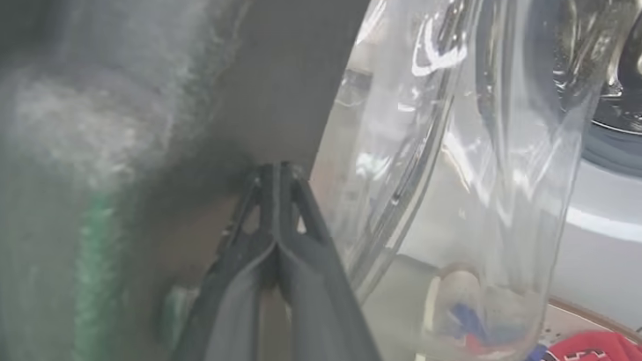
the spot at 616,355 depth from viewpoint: 54 centimeters
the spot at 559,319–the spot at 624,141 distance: 24 centimeters
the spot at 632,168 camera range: 52 centimeters
